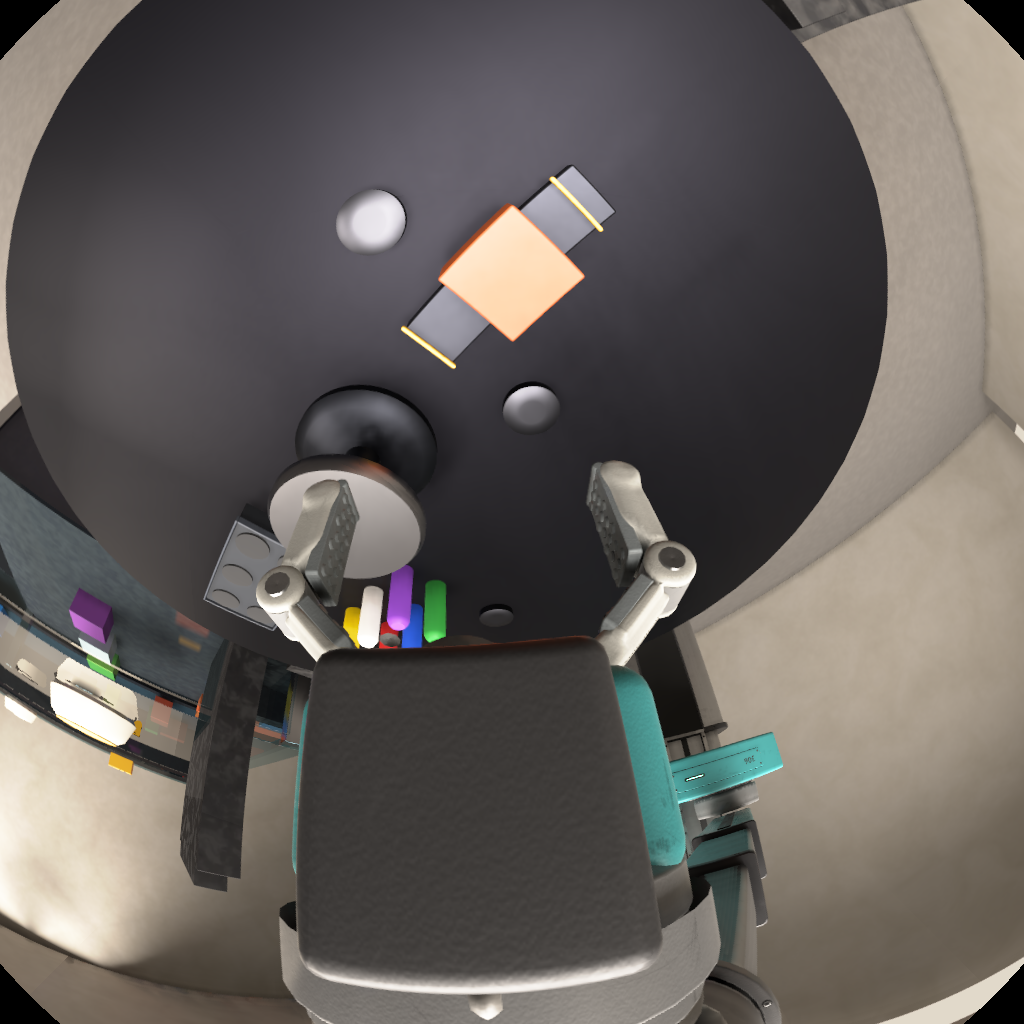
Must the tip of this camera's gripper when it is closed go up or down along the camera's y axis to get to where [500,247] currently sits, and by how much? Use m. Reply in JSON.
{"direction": "up", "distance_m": 0.161}

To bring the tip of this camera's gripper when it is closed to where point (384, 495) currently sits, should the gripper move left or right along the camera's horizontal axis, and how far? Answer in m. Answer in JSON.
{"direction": "left", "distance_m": 0.080}

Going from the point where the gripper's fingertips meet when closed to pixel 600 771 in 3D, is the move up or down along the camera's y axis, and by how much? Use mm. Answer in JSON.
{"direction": "down", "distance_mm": 30}

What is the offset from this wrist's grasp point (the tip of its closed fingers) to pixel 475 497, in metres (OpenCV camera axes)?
(-0.028, -0.009, 0.328)

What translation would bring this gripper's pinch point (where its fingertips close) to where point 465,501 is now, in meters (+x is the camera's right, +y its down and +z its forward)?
(-0.039, -0.004, 0.331)

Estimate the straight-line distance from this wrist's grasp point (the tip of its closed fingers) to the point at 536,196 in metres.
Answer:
0.244

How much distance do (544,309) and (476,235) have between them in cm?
7.0

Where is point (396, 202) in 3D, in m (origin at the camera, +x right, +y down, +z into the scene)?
(-0.081, -0.218, 0.225)

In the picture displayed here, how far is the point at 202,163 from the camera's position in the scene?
16.9 centimetres

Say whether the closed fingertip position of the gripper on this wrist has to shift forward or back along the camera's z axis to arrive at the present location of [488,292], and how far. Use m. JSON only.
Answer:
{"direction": "forward", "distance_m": 0.127}

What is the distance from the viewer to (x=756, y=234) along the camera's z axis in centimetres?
25.5

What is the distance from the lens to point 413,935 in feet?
0.064

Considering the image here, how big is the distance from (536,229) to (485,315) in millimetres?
69

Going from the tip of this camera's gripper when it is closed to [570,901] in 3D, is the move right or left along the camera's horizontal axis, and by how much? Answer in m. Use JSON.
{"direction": "right", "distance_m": 0.017}

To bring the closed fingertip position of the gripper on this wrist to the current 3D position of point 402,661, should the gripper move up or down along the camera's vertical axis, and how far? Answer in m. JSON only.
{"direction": "down", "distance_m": 0.022}

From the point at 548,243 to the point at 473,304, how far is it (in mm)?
65

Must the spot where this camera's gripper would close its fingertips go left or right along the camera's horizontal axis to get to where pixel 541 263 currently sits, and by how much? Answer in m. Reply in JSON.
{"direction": "right", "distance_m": 0.031}

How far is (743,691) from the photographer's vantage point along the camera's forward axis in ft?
6.850

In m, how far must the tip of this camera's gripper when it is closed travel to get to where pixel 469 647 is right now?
0.082

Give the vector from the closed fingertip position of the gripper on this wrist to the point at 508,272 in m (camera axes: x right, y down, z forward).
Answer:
(0.010, -0.149, 0.118)
